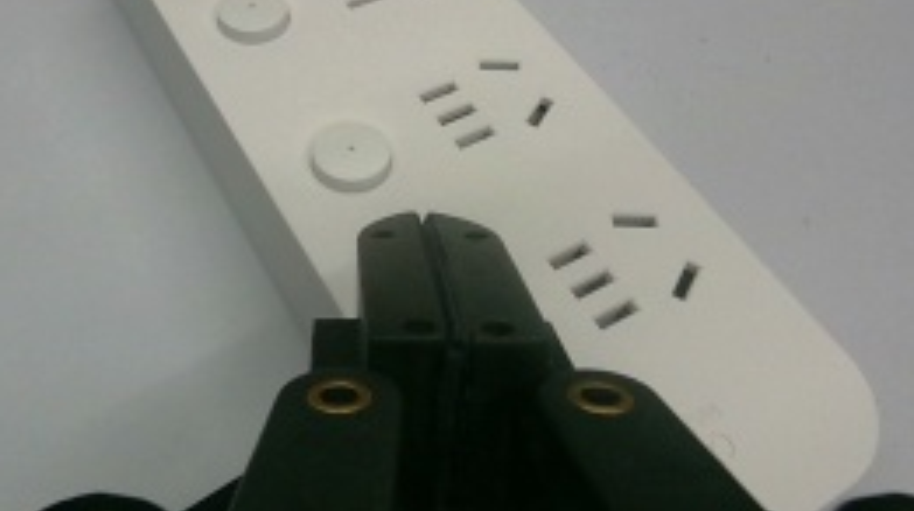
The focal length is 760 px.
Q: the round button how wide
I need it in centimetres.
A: The real-world width of the round button is close to 1.4 centimetres.
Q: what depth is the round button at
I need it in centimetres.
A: The estimated depth of the round button from the camera is 13.9 centimetres.
